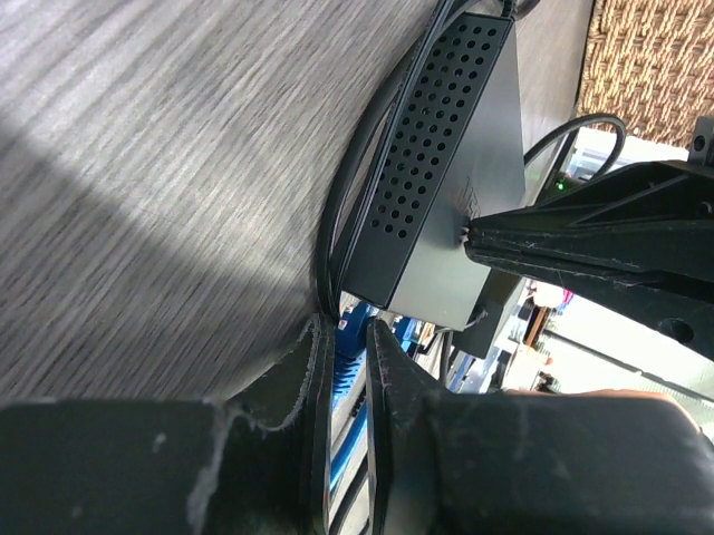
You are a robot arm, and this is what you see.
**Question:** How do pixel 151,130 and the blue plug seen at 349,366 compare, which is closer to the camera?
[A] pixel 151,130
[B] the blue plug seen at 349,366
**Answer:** A

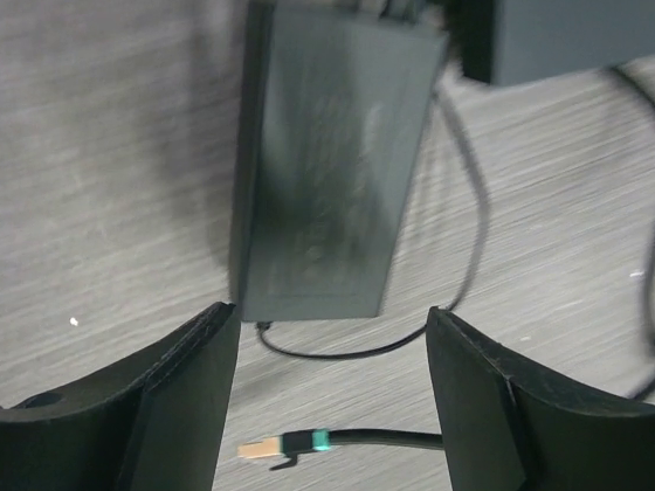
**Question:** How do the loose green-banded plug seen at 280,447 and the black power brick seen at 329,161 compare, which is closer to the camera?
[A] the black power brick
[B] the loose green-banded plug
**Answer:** A

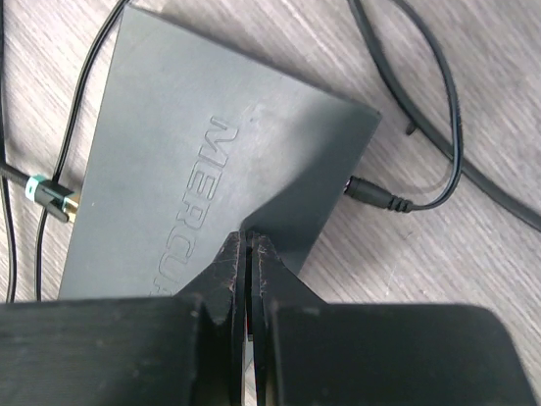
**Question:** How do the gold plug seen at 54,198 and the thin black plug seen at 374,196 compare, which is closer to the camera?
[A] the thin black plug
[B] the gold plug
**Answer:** A

